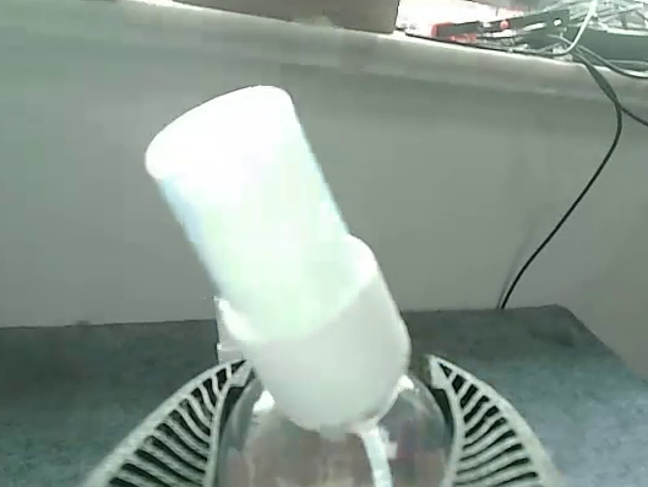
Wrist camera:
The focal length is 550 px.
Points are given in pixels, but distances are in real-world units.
distance from the point at 517,149 to the point at 132,6 is roughly 349 mm
The camera sees the point at 485,277 at a depth of 582 mm.
Relative to the camera, the point at 328,103 sits at a depth of 459 mm.
In the real scene, the point at 115,88 and the point at 485,277 are separated by 395 mm, point to point.
The depth of the point at 132,6 is 382 mm.
The point at 115,88 has a depth from the camera of 413 mm.
The point at 15,15 has a depth from the camera of 377 mm.
The range from the camera to the point at 581,193 is 565 mm.
